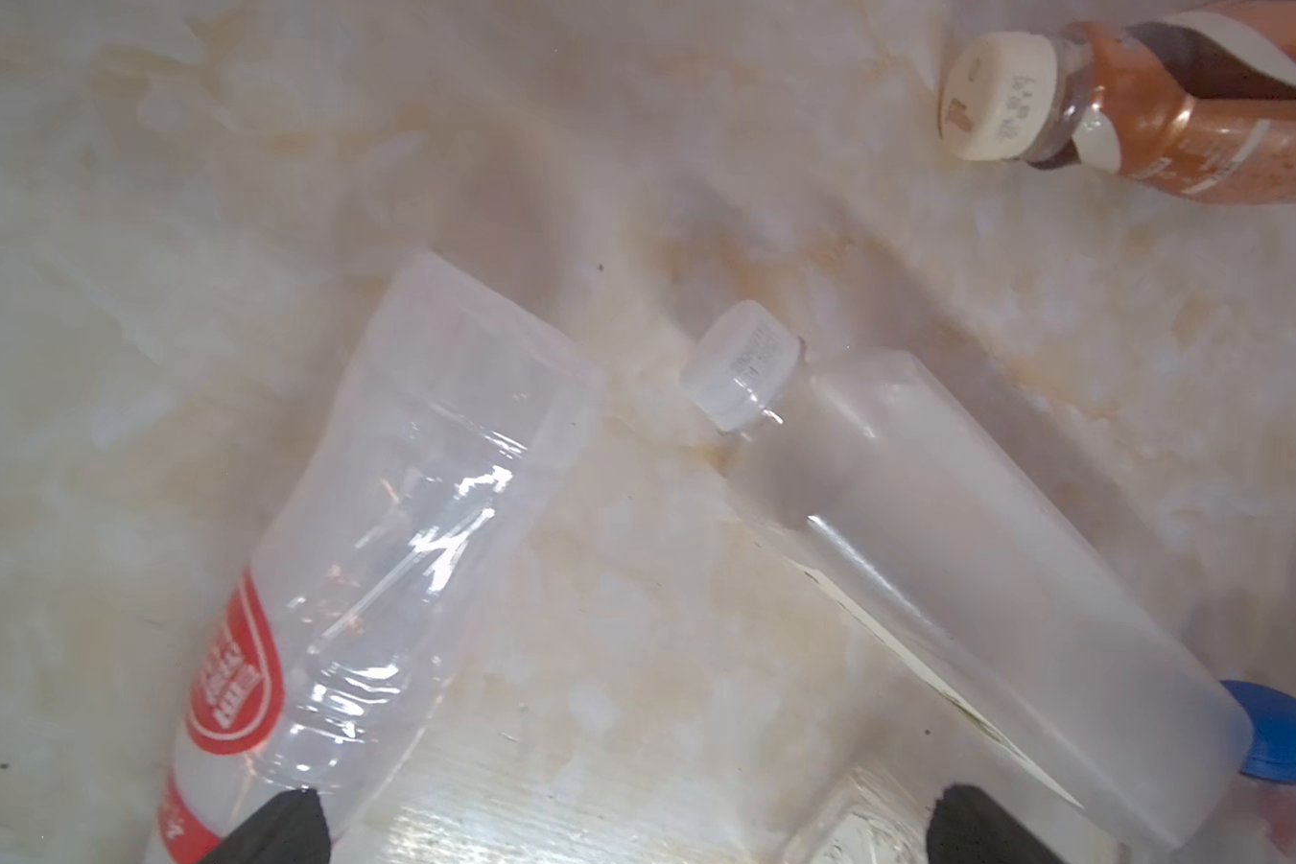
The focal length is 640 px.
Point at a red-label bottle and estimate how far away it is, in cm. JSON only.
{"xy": [389, 564], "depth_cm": 14.3}
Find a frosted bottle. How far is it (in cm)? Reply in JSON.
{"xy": [968, 593], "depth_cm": 17.5}
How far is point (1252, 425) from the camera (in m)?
0.257
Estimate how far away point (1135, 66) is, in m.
0.184
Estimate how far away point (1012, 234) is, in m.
0.224
